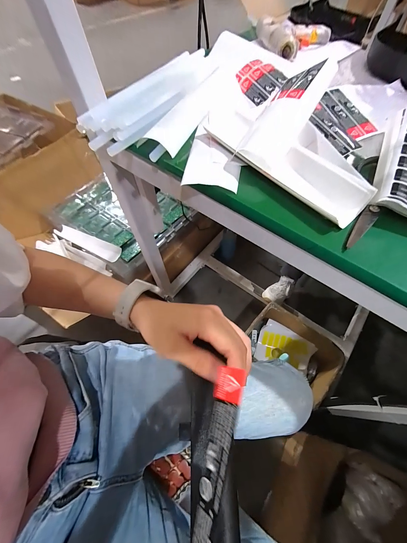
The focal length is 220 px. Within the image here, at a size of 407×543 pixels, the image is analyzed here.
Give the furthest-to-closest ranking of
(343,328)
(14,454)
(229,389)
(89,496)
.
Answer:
1. (343,328)
2. (89,496)
3. (14,454)
4. (229,389)

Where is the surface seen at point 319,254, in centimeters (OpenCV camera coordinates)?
(14.3, -1.9, 26.0)

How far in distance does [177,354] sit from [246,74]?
0.48 meters

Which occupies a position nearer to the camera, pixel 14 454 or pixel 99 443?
pixel 14 454

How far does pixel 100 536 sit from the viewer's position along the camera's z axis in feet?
0.84

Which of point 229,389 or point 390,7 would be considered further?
point 390,7

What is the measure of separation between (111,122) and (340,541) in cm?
113.5

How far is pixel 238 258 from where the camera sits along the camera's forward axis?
1.27 metres

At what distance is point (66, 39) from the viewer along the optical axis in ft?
1.24

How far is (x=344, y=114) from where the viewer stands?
1.212 feet

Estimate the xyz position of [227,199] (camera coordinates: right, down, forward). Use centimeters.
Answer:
(3.5, -9.4, 30.8)

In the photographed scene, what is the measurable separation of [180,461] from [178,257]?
72.4 cm

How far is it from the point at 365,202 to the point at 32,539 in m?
0.53

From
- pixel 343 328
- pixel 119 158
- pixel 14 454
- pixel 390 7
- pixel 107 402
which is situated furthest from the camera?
pixel 390 7

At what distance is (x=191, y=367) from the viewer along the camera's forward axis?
7.87 inches

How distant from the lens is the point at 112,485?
0.935 ft

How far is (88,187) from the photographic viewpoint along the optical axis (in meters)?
1.05

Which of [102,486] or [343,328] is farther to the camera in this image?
[343,328]

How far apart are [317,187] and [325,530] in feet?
3.16

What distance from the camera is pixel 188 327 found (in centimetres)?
20.5

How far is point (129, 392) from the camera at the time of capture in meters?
0.35

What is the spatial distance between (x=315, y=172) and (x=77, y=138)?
3.345ft

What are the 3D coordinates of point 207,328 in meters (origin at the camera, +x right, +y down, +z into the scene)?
(0.006, 0.054, 0.202)
